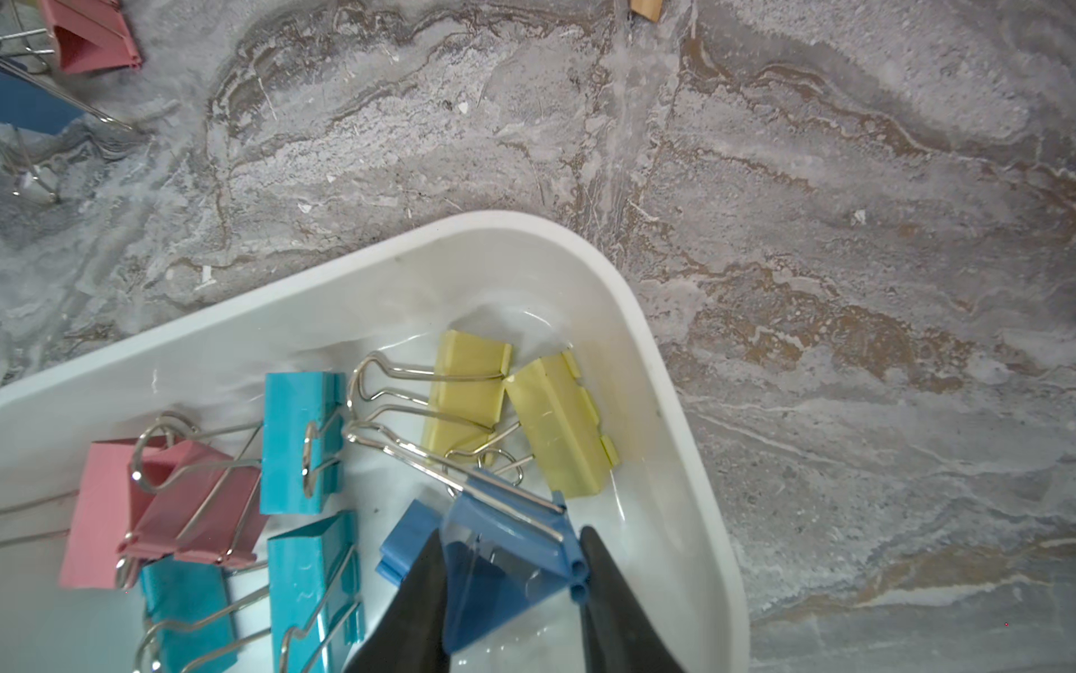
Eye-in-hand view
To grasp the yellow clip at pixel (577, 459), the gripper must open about 0.032 m.
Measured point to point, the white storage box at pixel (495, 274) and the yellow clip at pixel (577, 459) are 0.077 m apart.
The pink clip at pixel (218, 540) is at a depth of 0.147 m.
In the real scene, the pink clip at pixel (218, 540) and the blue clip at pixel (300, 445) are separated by 0.047 m, point to point.
